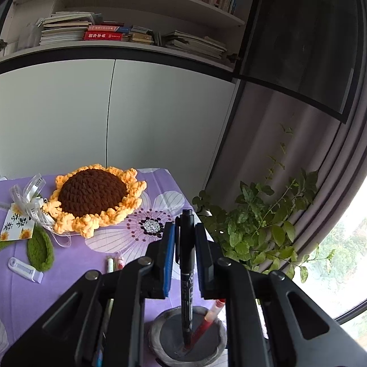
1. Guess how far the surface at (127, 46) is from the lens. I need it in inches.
16.6 inches
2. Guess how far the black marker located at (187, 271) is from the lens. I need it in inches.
4.4 inches
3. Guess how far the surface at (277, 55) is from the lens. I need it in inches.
18.2 inches
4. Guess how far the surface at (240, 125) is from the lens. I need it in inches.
30.6 inches
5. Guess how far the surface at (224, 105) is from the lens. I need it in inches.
28.2 inches
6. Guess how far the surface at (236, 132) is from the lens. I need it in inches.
31.7 inches
